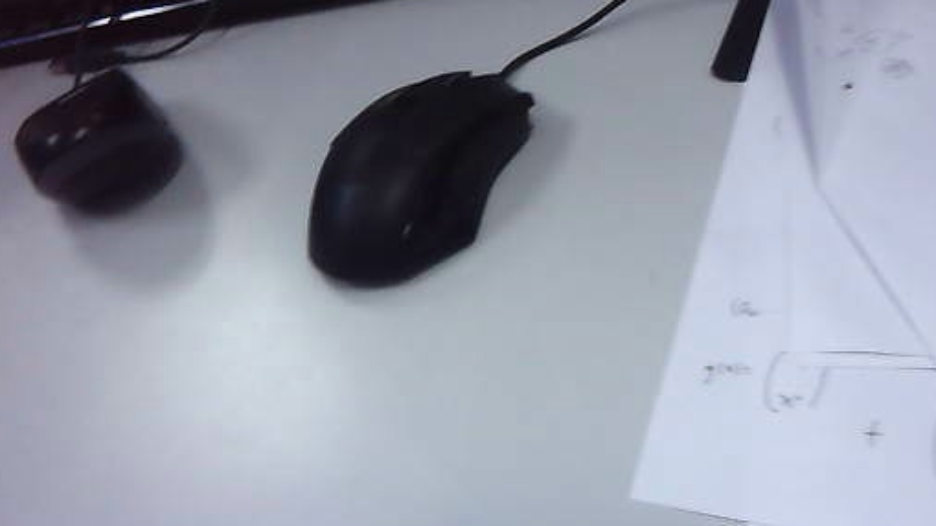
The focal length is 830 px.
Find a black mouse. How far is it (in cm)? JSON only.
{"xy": [409, 171], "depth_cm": 29.7}
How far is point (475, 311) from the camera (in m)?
0.284
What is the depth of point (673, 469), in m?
0.227
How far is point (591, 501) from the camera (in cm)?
22.5
